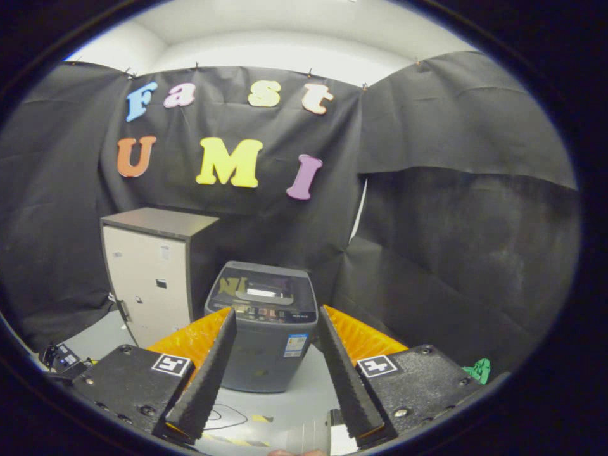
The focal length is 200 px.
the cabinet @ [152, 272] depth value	498 millimeters
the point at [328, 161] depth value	1108 millimeters
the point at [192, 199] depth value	1045 millimeters
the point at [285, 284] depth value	769 millimeters
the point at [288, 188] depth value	1122 millimeters
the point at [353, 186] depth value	1118 millimeters
